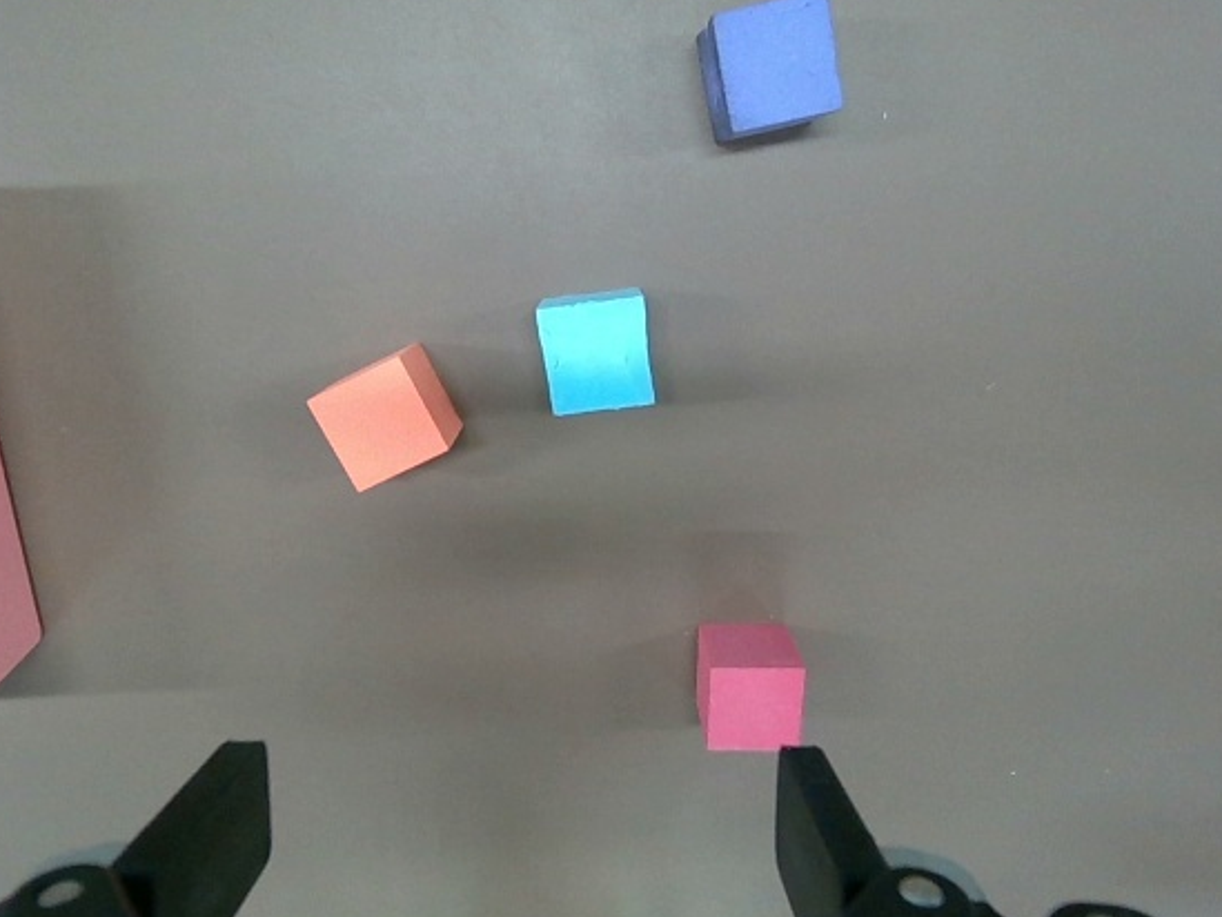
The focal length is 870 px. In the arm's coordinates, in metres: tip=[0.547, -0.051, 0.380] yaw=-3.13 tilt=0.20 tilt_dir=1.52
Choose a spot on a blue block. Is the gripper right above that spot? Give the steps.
Blue block: at (764, 52)
Spot straight below the gripper: (568, 384)
Gap right in the picture: about 0.103 m
Gap up in the picture: about 0.170 m
Picture right, in the arm's axes = (cos(yaw), sin(yaw)) = (cos(-3.13), sin(-3.13)) = (-1.000, -0.012)
Picture up, in the arm's axes = (-sin(yaw), cos(yaw)) = (0.012, -1.000)
Move = gap right * picture right + gap up * picture up = 0.103 * (-1.000, -0.012) + 0.170 * (0.012, -1.000) = (-0.101, -0.171) m
New position = tip + move = (0.547, -0.051) + (-0.101, -0.171) = (0.446, -0.222) m
Length of the move = sqrt((-0.101)^2 + (-0.171)^2) = 0.199 m
Lined up (within 0.02 m)? 0.199 >= 0.02, so no
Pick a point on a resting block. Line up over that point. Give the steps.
Resting block: at (388, 417)
Spot straight below the gripper: (568, 384)
Gap right in the picture: about -0.101 m
Gap up in the picture: about -0.017 m
Picture right, in the arm's axes = (cos(yaw), sin(yaw)) = (cos(-3.13), sin(-3.13)) = (-1.000, -0.012)
Picture up, in the arm's axes = (-sin(yaw), cos(yaw)) = (0.012, -1.000)
Move = gap right * picture right + gap up * picture up = -0.101 * (-1.000, -0.012) + (-0.017) * (0.012, -1.000) = (0.101, 0.018) m
New position = tip + move = (0.547, -0.051) + (0.101, 0.018) = (0.648, -0.033) m
Length of the move = sqrt(0.101^2 + 0.018^2) = 0.103 m
Lined up already (within 0.02 m)? 0.103 >= 0.02, so no
